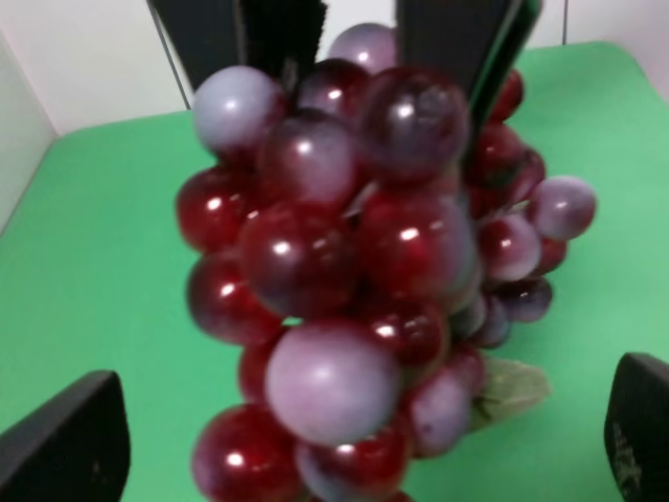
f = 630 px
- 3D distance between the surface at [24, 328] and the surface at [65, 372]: 2 inches.
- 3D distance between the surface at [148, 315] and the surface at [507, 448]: 9 inches.
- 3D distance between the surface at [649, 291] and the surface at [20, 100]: 21 inches.
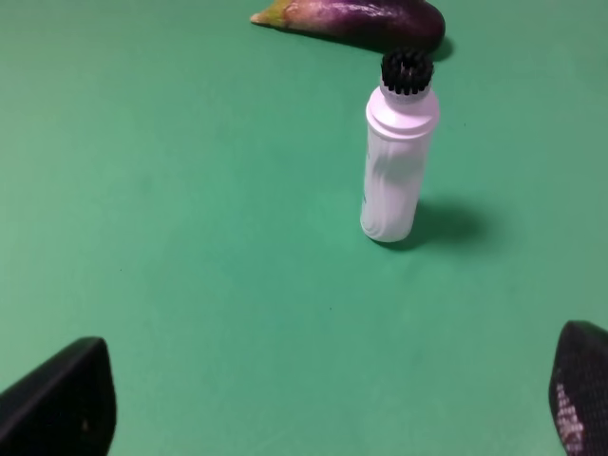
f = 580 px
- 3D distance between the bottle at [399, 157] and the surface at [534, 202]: 6 inches.
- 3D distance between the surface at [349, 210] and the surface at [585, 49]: 10 inches.
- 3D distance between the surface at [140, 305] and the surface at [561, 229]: 12 inches.
